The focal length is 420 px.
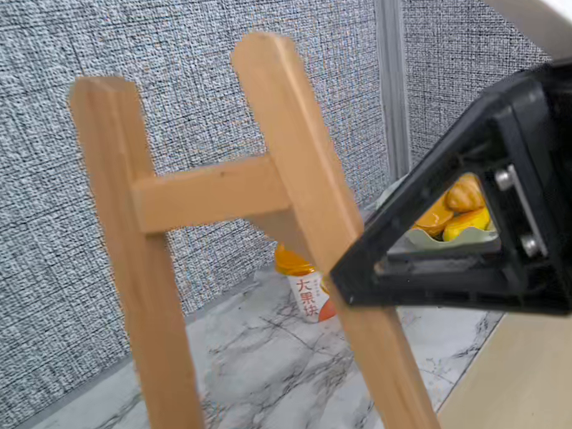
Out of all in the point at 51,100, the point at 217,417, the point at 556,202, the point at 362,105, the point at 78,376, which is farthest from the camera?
the point at 362,105

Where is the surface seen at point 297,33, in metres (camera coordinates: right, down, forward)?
(0.026, -0.272, 0.691)

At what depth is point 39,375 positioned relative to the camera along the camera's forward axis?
589 mm

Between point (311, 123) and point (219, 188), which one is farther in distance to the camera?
point (219, 188)

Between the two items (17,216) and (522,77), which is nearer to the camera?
(522,77)

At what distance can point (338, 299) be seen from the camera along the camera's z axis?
15.2cm

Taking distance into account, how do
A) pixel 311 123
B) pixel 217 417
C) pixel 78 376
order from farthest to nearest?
1. pixel 78 376
2. pixel 217 417
3. pixel 311 123

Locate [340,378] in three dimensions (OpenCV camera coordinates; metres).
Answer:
(0.064, 0.173, 0.470)

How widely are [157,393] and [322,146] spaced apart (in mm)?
125

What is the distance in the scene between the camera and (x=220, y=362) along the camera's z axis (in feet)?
1.768

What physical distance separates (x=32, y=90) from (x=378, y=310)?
0.502m

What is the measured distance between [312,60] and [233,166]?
607 millimetres

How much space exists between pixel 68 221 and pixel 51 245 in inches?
1.20

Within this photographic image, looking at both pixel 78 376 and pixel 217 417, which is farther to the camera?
pixel 78 376

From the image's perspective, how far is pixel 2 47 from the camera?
50.6 centimetres

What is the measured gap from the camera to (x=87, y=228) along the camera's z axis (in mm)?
591

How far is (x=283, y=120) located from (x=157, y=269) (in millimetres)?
83

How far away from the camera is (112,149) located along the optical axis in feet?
0.571

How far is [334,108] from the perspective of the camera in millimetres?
775

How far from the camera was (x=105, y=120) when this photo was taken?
6.79 inches

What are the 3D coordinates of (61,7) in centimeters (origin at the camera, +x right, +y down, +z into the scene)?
(-22.4, -20.5, 52.0)

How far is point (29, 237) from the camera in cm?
55.9

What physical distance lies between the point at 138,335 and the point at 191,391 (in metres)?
0.034
